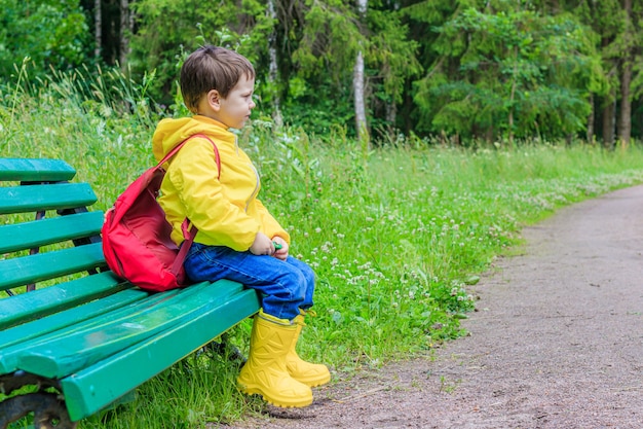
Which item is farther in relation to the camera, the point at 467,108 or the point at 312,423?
the point at 467,108

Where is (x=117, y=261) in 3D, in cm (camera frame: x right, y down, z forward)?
(-83, 19, 300)

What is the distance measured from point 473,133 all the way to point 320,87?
4.71 m

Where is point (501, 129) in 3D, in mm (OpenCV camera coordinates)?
(5757, -2723, 23453)

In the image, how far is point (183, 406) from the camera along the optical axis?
284 centimetres

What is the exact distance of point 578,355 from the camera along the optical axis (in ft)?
11.9

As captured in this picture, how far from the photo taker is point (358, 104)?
1880 cm

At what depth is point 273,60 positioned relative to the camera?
1728 cm

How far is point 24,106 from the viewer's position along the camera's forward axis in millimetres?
6168

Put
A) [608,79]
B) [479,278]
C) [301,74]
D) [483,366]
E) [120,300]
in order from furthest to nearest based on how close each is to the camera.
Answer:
[608,79] > [301,74] > [479,278] > [483,366] > [120,300]

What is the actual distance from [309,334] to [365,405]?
0.90 metres

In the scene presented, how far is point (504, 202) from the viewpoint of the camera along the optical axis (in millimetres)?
9406

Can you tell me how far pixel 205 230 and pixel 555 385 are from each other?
164 cm

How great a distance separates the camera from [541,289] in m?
5.25

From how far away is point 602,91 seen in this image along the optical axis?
2308cm

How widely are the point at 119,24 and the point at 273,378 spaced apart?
2427cm

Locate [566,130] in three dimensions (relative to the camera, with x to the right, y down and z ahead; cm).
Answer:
(693, -238, 2077)

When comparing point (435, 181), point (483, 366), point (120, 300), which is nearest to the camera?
point (120, 300)

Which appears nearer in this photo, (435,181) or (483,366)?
(483,366)

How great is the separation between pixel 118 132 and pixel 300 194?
1617mm

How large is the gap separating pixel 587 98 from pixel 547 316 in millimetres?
23296

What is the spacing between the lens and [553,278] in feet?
18.4

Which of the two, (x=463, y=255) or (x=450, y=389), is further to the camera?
(x=463, y=255)
